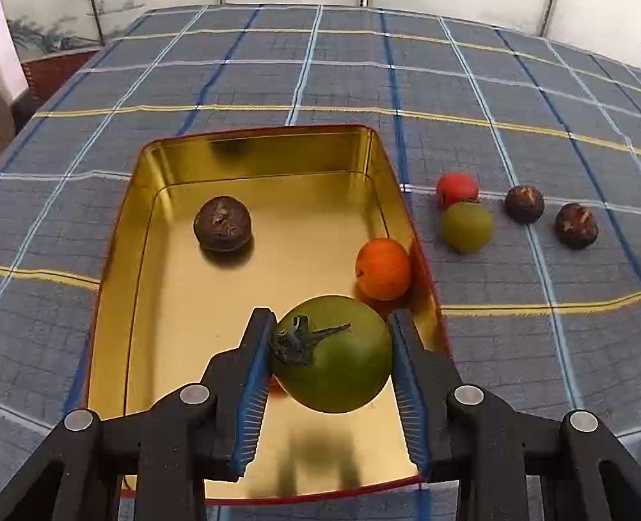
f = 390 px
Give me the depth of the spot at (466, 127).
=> 0.366 m
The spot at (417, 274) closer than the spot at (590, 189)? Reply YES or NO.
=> YES
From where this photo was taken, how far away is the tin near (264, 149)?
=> 0.286 m
